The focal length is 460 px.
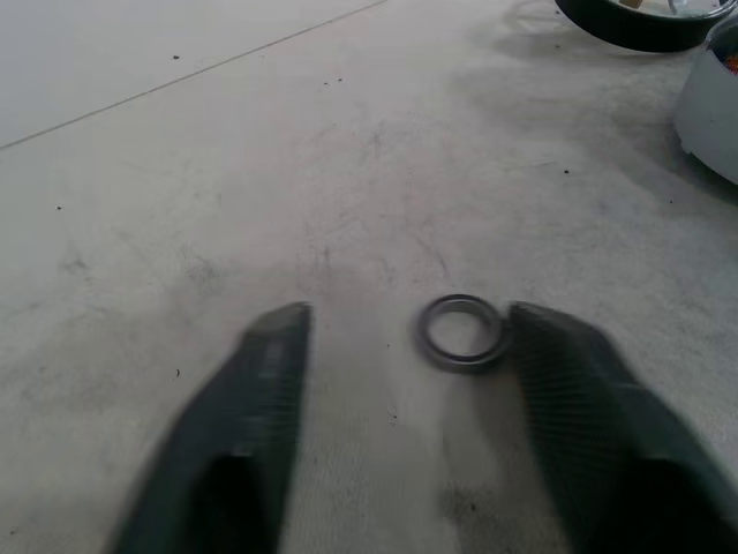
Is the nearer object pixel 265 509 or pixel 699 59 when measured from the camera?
pixel 265 509

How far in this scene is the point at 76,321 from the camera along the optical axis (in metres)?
0.111

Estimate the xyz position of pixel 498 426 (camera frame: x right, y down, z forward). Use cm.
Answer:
(2.6, 2.9, 9.0)

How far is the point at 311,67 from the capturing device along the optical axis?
0.633 ft

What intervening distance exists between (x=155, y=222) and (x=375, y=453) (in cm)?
9.4

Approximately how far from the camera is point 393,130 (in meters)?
0.158

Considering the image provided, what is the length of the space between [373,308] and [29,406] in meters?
0.078

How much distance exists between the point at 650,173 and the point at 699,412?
0.081 metres

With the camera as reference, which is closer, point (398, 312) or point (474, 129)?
point (398, 312)

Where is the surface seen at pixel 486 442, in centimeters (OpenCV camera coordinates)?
(2.3, 3.1, 8.7)

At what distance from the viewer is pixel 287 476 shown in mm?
79

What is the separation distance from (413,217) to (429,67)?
9.3 centimetres

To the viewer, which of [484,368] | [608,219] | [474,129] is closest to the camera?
[484,368]

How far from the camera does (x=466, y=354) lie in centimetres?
10.0

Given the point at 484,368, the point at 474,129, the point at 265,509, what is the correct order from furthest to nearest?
the point at 474,129 > the point at 484,368 > the point at 265,509

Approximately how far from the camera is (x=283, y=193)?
0.456ft

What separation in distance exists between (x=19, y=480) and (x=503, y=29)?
239mm

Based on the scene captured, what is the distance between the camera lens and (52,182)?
150mm

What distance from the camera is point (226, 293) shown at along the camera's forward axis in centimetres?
11.4

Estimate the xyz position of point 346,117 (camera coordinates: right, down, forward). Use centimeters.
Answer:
(-0.8, -5.9, 16.6)

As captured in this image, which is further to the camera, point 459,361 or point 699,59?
point 699,59

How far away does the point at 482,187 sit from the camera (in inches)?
5.40

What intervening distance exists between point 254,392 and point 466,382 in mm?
46
